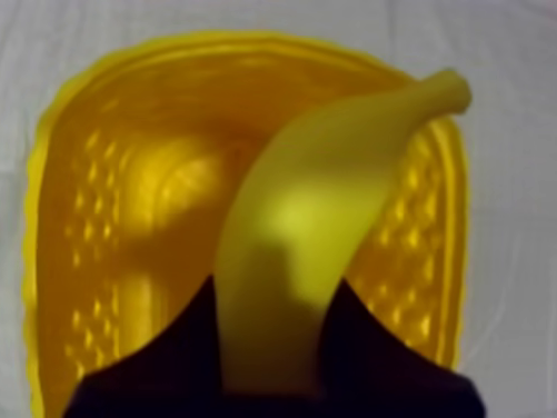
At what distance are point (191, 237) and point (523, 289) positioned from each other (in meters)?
0.255

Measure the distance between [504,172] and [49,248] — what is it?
304 mm

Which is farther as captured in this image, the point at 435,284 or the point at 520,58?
the point at 520,58

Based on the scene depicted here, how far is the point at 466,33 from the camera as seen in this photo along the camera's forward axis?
29.7cm

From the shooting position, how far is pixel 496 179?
0.974ft

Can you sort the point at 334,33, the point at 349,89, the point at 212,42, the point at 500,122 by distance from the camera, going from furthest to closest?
1. the point at 500,122
2. the point at 334,33
3. the point at 349,89
4. the point at 212,42

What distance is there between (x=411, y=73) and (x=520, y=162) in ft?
0.378

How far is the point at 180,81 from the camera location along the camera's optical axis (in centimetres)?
17.6

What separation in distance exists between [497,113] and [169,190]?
247 mm

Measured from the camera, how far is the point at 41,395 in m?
0.135

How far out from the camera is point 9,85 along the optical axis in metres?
0.237

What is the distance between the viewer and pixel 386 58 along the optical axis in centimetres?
28.2

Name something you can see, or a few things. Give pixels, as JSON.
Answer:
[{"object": "open yellow basket", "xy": [95, 245]}]

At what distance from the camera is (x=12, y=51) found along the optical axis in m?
0.237

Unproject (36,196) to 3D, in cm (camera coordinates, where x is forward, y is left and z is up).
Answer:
(13.9, 8.8, 0.5)

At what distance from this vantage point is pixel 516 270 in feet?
0.981

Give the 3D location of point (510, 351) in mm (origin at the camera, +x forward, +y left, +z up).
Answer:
(297, -186, -115)

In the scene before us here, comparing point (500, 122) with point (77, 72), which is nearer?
point (77, 72)
